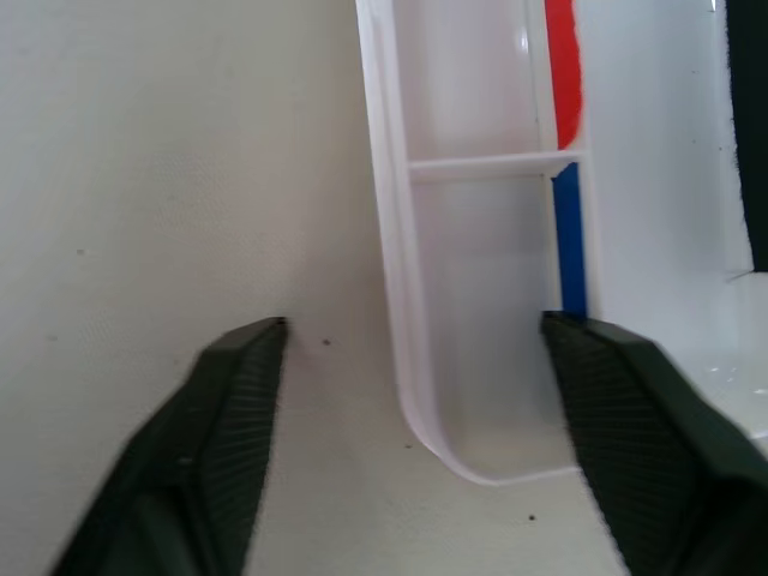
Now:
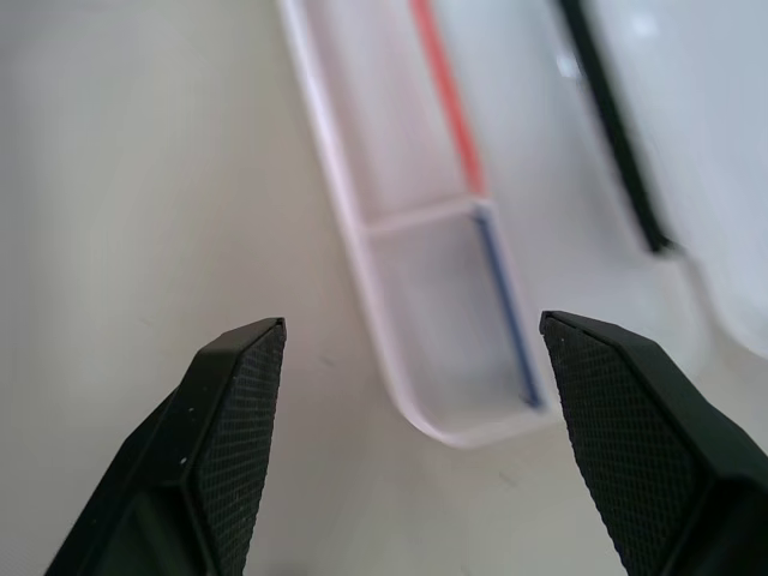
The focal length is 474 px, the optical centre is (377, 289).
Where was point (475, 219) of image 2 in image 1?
[553, 177]
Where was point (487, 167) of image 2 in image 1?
[584, 114]
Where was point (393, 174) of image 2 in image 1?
[456, 98]
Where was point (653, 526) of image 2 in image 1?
on the gripper
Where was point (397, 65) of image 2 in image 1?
out of view
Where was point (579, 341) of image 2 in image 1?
on the gripper
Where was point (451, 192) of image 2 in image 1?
[530, 139]
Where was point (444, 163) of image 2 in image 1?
[528, 97]
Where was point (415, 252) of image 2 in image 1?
[467, 212]
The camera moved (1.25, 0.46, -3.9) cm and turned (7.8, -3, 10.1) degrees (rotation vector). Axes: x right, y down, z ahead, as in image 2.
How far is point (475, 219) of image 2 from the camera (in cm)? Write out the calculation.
Match in image 1: (553, 177)
Lens distortion: small
With the camera's turn undone = (553, 177) rotated by (-7.8, 3, -10.1) degrees = (560, 211)
Disparity in x = 560 - 475 = 85 px
Pixels from centre = 560 - 377 = 183 px
Depth = (focal length * move right - pixels from centre * move ahead) / disparity = (474 * 1.25 - 183 * (-3.9)) / 85 = (592.5 - (-713.7)) / 85 = 1306.2 / 85 = 15.4 cm
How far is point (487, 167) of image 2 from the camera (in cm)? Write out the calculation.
Match in image 1: (584, 114)
Lens distortion: small
With the camera's turn undone = (584, 114) rotated by (-7.8, 3, -10.1) degrees = (576, 147)
Disparity in x = 576 - 487 = 89 px
Pixels from centre = 576 - 377 = 199 px
Depth = (focal length * move right - pixels from centre * move ahead) / disparity = (474 * 1.25 - 199 * (-3.9)) / 89 = (592.5 - (-776.1)) / 89 = 1368.6 / 89 = 15.4 cm
